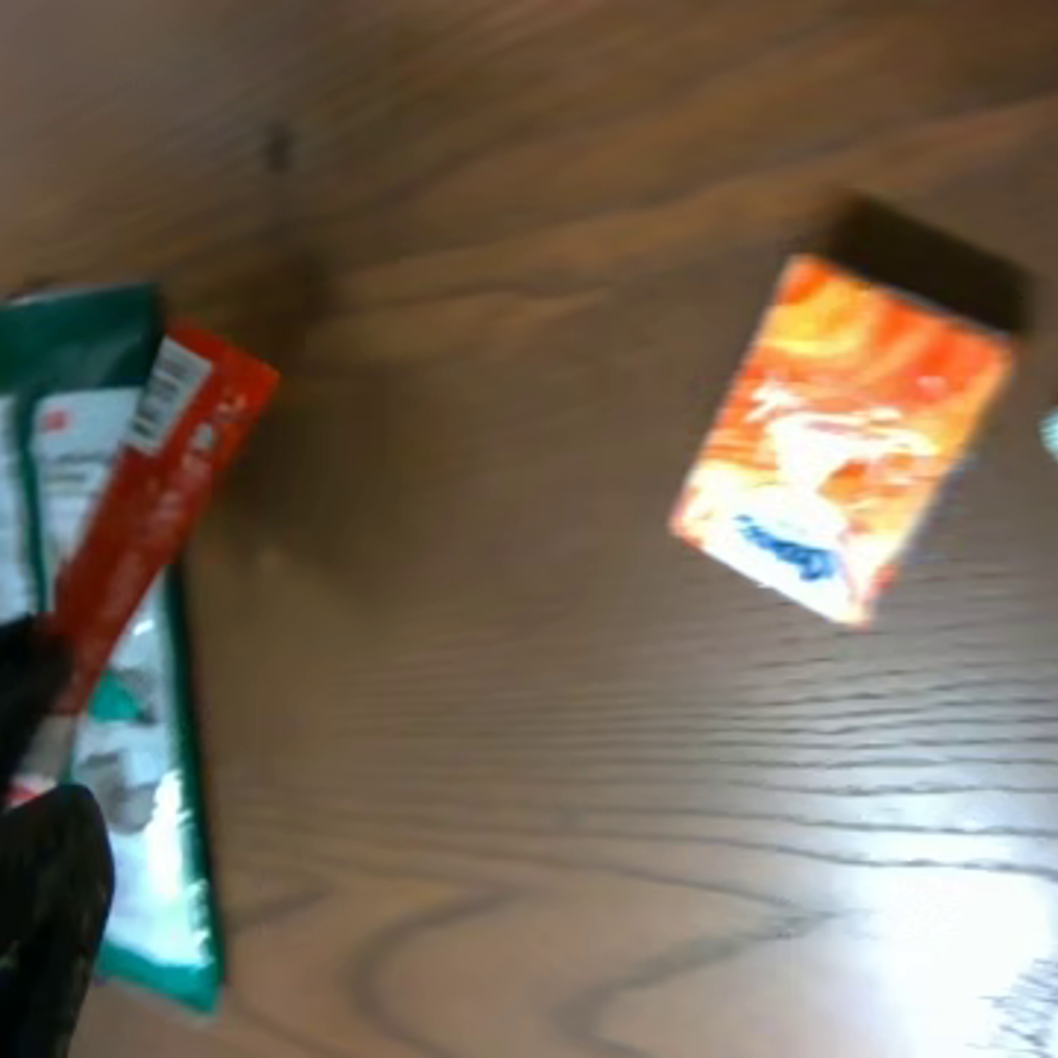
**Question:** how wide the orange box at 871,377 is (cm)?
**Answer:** Around 5.1 centimetres

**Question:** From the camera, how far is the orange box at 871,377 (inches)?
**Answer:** Around 8.2 inches

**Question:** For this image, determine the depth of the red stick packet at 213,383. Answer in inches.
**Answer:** Around 10.9 inches

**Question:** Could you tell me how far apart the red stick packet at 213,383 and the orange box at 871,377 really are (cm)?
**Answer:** Around 18.3 centimetres

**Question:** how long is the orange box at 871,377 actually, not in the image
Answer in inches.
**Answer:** Around 2.8 inches

